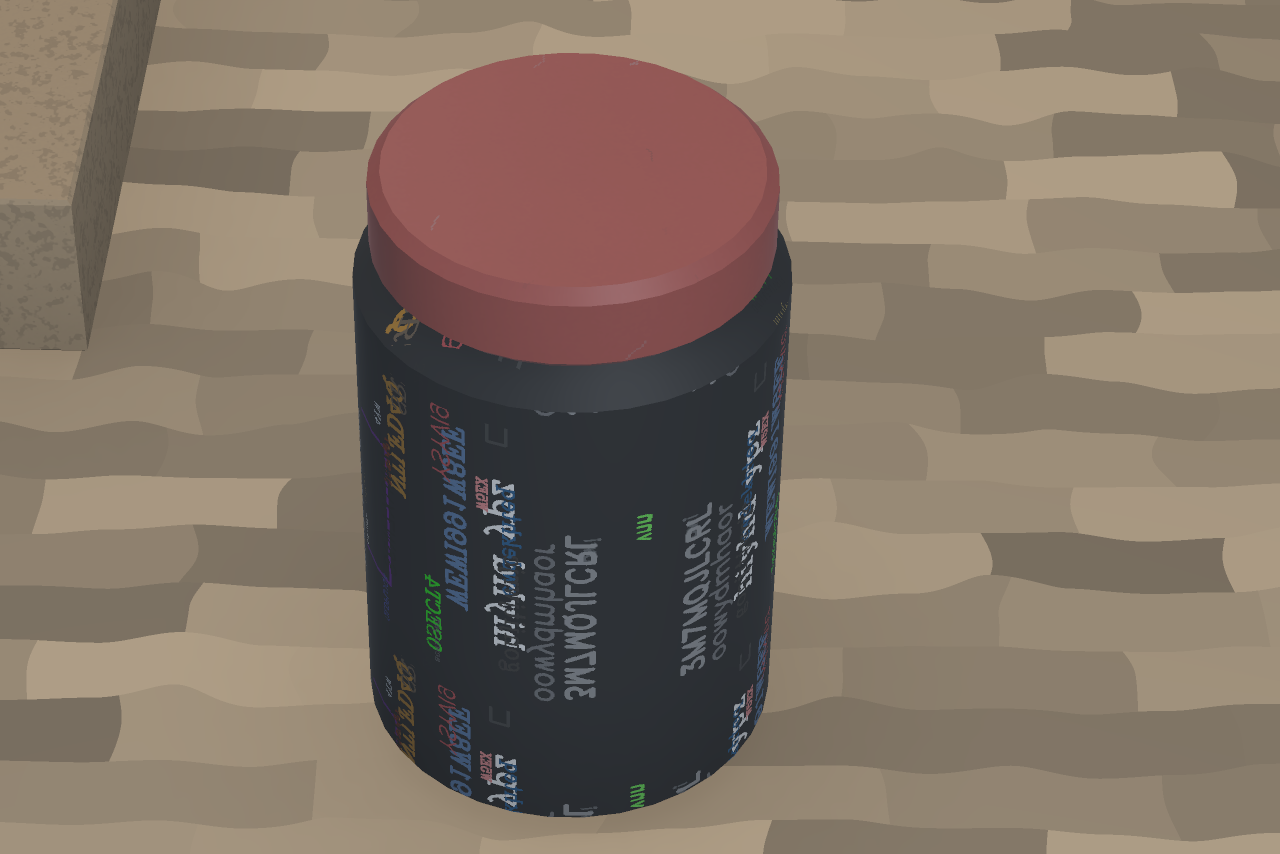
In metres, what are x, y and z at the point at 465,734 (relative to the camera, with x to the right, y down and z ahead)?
(-0.028, 0.050, 0.567)

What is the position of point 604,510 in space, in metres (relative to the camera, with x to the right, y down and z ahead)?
(-0.005, 0.013, 0.530)

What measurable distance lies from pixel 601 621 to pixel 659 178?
0.232 feet

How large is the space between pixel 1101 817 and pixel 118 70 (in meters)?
0.26

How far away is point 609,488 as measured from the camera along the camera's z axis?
52.7 cm

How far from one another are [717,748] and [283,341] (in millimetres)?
143

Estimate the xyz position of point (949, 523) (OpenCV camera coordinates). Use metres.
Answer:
(0.056, 0.018, 0.638)

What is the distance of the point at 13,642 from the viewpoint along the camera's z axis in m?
0.61

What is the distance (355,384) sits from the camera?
0.66 m

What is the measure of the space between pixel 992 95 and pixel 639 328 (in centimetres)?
24.6

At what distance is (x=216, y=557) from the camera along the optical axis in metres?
0.63

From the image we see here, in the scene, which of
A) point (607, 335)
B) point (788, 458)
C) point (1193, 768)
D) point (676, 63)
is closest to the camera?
point (607, 335)

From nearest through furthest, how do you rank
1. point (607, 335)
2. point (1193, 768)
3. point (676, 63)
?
point (607, 335), point (1193, 768), point (676, 63)

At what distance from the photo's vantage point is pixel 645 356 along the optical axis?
515mm

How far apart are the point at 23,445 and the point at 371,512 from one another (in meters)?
0.12

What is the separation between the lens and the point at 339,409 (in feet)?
2.16

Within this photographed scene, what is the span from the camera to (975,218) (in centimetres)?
70.7

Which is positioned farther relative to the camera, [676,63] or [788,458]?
[676,63]

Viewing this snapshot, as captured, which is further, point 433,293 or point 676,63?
point 676,63

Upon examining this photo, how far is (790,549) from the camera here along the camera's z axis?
63.2 cm

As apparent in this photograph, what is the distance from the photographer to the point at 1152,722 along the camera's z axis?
60.1 cm

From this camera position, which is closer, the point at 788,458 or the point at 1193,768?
the point at 1193,768

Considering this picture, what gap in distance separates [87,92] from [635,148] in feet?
0.58
